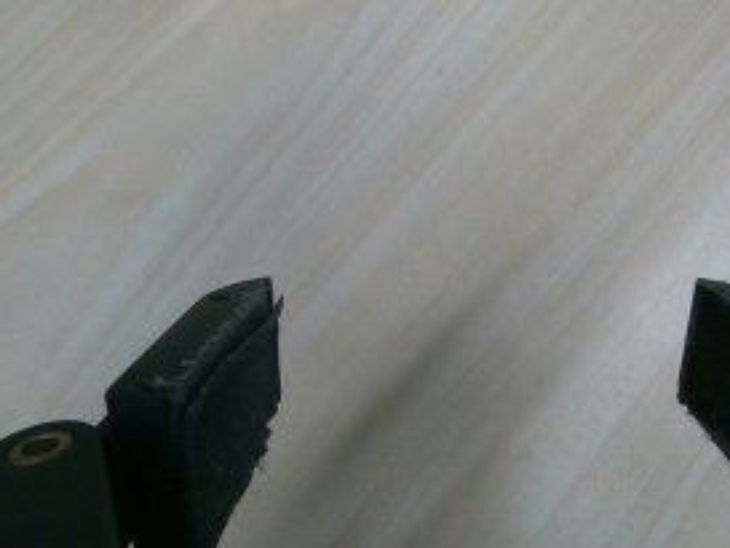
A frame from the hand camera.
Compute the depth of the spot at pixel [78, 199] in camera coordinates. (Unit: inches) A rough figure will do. About 6 in from the camera.
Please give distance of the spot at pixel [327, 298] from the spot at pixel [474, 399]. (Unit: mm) I get 46 mm.
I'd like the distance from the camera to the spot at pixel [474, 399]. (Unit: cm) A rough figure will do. It's 15 cm away.
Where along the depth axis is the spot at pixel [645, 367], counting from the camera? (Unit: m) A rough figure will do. About 0.15 m from the camera.
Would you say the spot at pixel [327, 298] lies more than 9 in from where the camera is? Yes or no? no
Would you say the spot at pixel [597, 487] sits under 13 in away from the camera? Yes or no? yes
